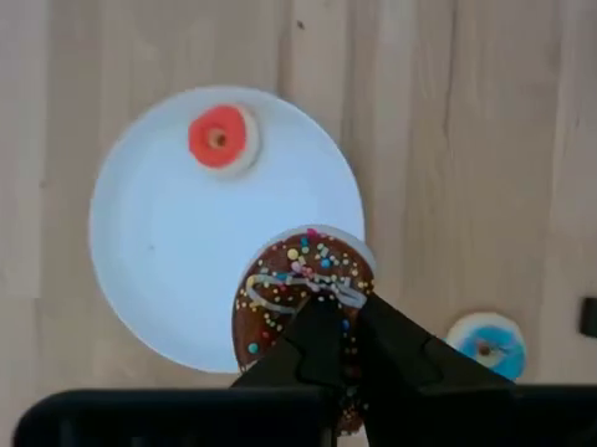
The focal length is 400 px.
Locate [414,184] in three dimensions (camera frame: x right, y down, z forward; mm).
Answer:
(82, -28, 285)

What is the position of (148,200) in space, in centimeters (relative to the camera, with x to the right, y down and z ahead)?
(-11.2, -1.7, 30.1)

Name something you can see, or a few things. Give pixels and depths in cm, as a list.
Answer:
- round white plate (148, 248): 30.4 cm
- blue mini donut (486, 345): 26.9 cm
- wooden desk (460, 148): 27.9 cm
- red mini donut (220, 137): 28.0 cm
- brown sprinkled mini donut (300, 298): 9.9 cm

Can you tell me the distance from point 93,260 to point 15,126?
0.135m

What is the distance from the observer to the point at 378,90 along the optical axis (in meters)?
0.284

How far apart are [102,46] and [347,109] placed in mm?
196

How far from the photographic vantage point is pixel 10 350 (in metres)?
0.342

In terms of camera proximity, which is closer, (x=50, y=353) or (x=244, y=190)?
(x=244, y=190)

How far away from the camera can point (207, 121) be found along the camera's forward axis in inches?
10.78

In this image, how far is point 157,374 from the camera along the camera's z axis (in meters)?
0.323

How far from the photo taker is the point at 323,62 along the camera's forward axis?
0.944ft

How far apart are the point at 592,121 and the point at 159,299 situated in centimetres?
32.9

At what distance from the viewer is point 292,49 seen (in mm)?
290

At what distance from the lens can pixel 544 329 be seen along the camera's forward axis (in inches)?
10.92

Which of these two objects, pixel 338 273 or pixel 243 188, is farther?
pixel 243 188

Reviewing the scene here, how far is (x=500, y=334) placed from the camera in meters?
0.267

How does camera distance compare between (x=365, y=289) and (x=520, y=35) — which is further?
(x=520, y=35)

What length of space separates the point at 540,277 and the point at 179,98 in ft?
0.913
